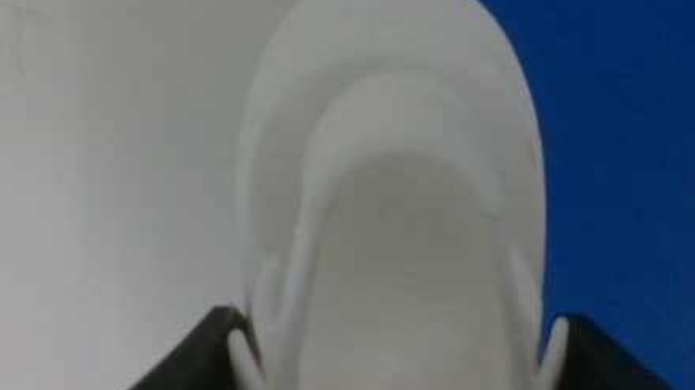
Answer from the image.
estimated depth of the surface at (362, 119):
0.13 meters
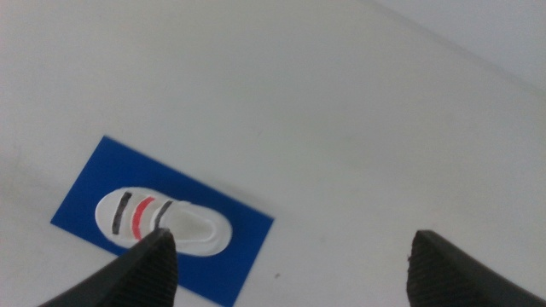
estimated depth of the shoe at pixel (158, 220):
0.37 meters
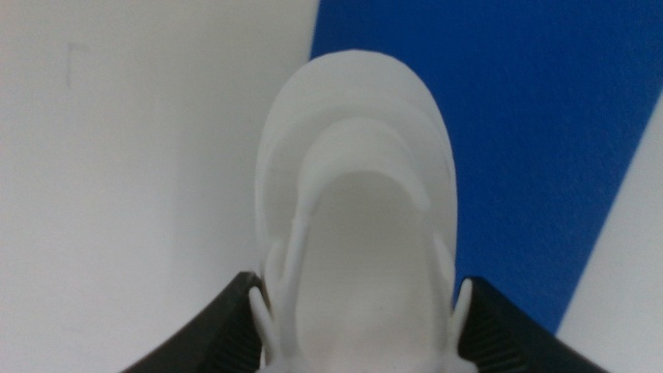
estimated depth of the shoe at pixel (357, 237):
0.13 meters
